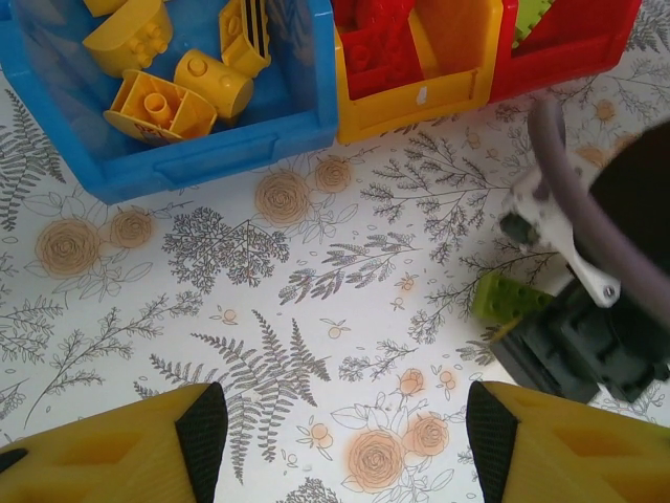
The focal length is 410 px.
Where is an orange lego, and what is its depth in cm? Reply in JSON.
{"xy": [154, 110], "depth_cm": 25.4}
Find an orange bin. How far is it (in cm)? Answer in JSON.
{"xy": [454, 31], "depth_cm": 29.6}
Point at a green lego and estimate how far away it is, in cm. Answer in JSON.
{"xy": [504, 301], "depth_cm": 29.5}
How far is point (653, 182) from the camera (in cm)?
13.3
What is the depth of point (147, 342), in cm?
26.9
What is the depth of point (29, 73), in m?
0.18
